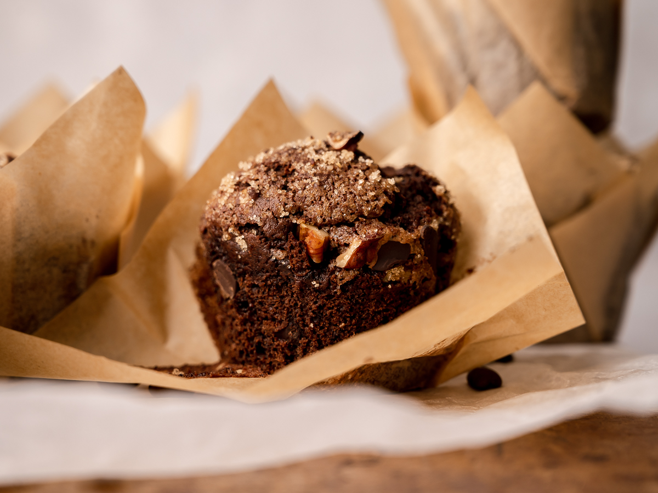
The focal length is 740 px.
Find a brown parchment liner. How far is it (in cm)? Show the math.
Pixel: (583, 202)
Endpoints: (530, 86), (614, 331)
Size in pixels = √((614 - 530)² + (331 - 86)²) = 259 px
True size ≈ 9.5 cm
Depth = focal length × true size / size in pixels = 740 × 9.5 / 259 = 27.1 cm
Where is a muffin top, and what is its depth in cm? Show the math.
Pixel: (329, 207)
Endpoints: (208, 201), (457, 215)
Size in pixels = √((457 - 208)² + (215 - 201)²) = 249 px
True size ≈ 6.4 cm
Depth = focal length × true size / size in pixels = 740 × 6.4 / 249 = 19.0 cm
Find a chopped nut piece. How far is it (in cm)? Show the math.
Pixel: (357, 253)
Endpoints: (338, 265), (379, 239)
Size in pixels = √((379 - 338)² + (265 - 239)²) = 49 px
True size ≈ 1.2 cm
Depth = focal length × true size / size in pixels = 740 × 1.2 / 49 = 18.1 cm
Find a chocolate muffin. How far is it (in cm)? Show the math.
Pixel: (318, 248)
Endpoints: (199, 299), (448, 195)
Size in pixels = √((448 - 199)² + (299 - 195)²) = 270 px
True size ≈ 6.9 cm
Depth = focal length × true size / size in pixels = 740 × 6.9 / 270 = 18.9 cm
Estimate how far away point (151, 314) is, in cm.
23.2
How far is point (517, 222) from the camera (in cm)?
20.6
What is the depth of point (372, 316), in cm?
18.6
